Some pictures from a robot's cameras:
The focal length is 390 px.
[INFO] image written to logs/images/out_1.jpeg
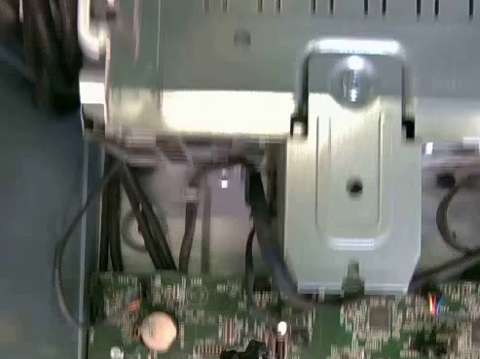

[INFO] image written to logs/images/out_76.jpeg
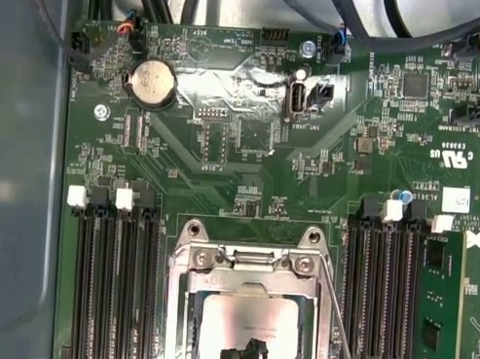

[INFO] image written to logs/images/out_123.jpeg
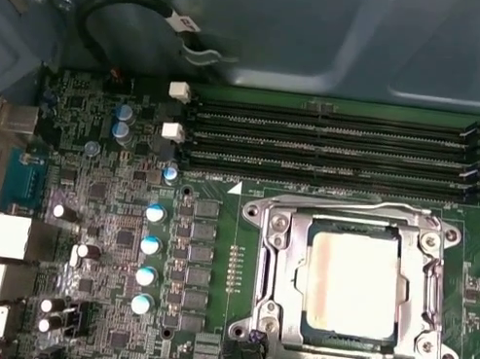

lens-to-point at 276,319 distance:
168 millimetres
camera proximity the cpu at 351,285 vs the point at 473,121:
The cpu at 351,285
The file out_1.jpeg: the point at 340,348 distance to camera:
211 millimetres
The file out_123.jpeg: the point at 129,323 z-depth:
170 millimetres
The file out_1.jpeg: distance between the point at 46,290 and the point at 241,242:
109 millimetres
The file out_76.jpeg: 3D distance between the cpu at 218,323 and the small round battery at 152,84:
113 millimetres
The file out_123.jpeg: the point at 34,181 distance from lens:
179 millimetres
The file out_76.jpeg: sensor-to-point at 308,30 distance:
191 millimetres
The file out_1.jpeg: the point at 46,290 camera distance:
188 millimetres
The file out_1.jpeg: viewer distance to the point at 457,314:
217 millimetres
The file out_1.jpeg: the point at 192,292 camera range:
211 millimetres
